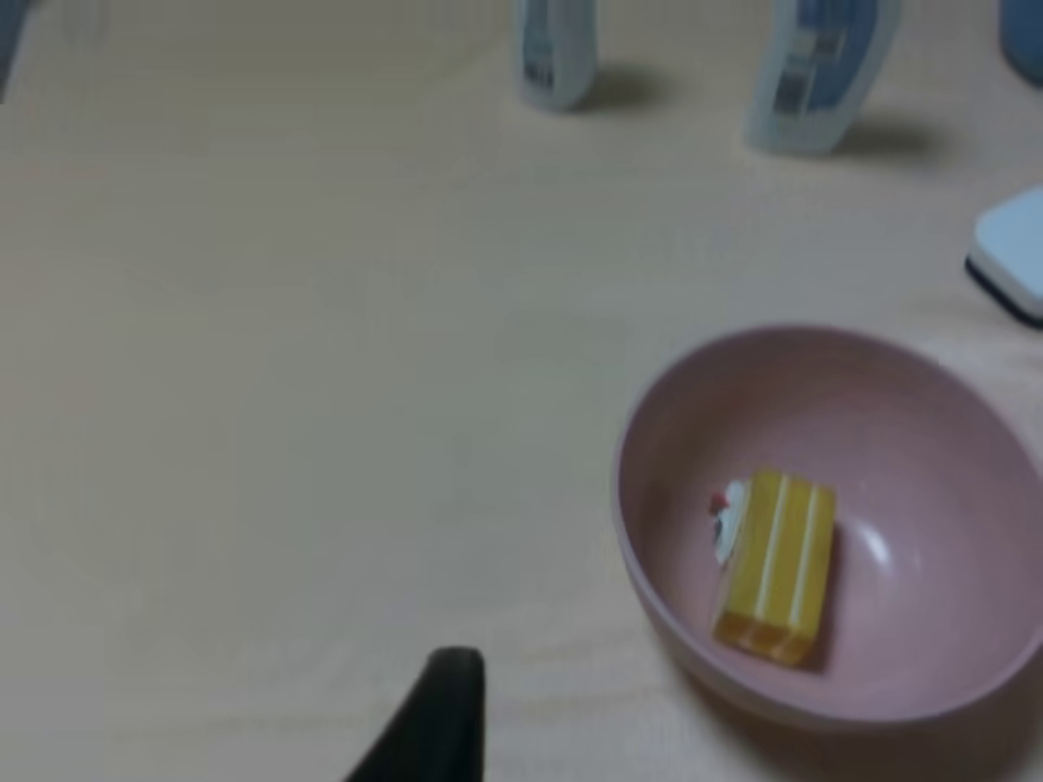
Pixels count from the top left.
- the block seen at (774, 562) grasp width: 40 mm
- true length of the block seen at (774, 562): 72 mm
